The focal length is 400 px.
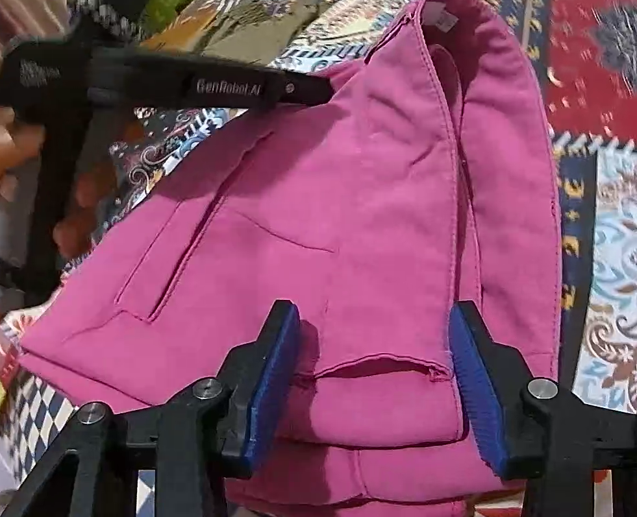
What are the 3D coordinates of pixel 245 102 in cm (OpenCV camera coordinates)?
(-3.0, -5.9, 14.6)

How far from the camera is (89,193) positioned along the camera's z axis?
0.16m

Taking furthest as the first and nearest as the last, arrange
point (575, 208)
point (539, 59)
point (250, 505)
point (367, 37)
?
point (367, 37), point (539, 59), point (575, 208), point (250, 505)

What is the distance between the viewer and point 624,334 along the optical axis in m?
0.12

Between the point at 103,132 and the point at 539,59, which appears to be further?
the point at 539,59

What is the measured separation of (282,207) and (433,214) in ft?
0.18

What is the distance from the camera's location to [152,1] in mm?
1293

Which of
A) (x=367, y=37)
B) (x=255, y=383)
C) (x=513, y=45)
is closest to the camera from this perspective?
(x=255, y=383)

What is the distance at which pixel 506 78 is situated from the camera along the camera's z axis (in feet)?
0.43

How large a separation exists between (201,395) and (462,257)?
8.6 centimetres

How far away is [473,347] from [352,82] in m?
0.12

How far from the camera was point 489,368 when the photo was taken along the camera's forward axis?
80 mm

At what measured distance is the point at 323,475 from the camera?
10.1 centimetres

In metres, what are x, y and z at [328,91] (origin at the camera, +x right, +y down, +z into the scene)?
(0.003, -0.072, 0.164)

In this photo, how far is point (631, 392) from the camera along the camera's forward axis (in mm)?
103

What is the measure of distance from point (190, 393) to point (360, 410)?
1.83 inches

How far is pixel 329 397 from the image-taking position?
0.11 m

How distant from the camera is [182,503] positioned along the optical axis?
52mm

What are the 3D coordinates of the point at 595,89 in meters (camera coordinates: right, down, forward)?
(0.170, -0.102, 0.189)

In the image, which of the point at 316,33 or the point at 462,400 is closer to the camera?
the point at 462,400

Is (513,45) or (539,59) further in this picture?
(539,59)

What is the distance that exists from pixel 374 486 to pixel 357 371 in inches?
1.32

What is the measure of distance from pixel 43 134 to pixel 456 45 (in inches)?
6.53
